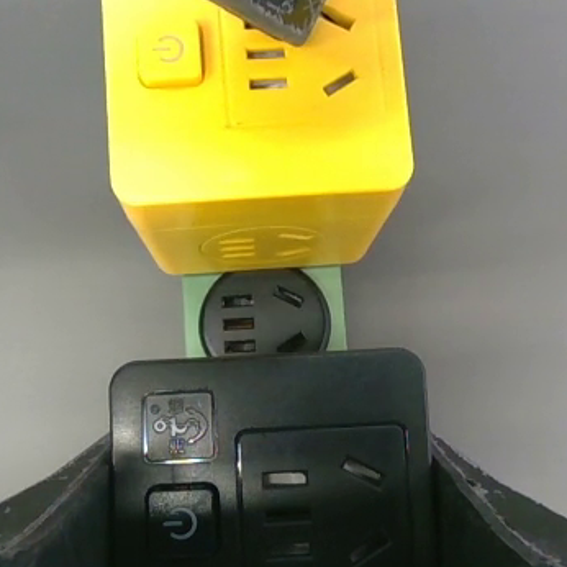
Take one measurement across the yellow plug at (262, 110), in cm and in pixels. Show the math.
Actual span ≈ 5.8 cm
Edges: (109, 118), (405, 104)
Apparent span = sqrt((405 - 109)^2 + (118 - 104)^2) = 296 px
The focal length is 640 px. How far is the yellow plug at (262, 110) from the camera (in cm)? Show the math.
Distance from the camera = focal length * actual span / apparent span = 640 * 5.8 / 296 = 12.5 cm
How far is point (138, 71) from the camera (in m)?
0.123
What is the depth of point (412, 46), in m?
0.223
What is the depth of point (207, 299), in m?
0.178
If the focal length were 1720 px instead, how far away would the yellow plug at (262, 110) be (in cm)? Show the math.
Distance from the camera = focal length * actual span / apparent span = 1720 * 5.8 / 296 = 33.7 cm
